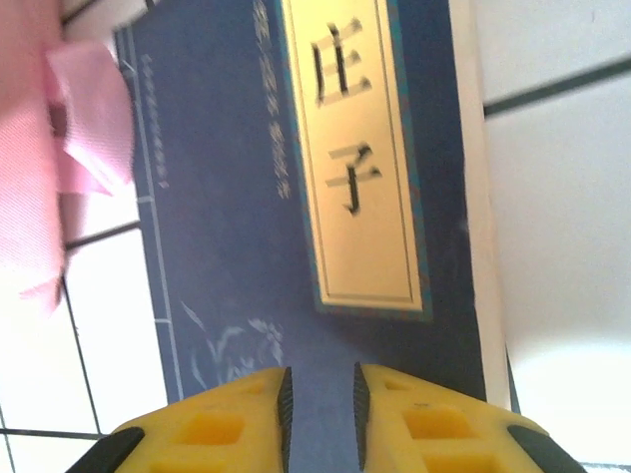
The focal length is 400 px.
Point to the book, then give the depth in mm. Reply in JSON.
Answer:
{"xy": [235, 198], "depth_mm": 141}

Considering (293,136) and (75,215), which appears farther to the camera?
(75,215)

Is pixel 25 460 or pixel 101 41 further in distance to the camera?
pixel 25 460

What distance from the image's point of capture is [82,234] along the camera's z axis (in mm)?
192

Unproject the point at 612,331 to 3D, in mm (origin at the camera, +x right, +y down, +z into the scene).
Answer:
(75, 24, 99)

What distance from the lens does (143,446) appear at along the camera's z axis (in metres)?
0.059

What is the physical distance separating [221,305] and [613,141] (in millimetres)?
131

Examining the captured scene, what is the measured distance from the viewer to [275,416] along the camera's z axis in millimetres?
74

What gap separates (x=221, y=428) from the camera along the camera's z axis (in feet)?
0.234

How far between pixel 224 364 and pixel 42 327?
13.3cm

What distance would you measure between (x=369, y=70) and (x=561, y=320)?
0.087m

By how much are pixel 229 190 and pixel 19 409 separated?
21.7cm

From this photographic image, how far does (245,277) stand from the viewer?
14.3cm

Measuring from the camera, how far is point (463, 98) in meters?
0.109

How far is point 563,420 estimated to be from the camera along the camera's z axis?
0.348 feet

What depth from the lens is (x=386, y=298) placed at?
4.68 inches

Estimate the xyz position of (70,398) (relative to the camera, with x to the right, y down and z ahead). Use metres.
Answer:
(-0.134, 0.089, 0.211)

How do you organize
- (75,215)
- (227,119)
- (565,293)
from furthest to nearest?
(75,215) → (227,119) → (565,293)
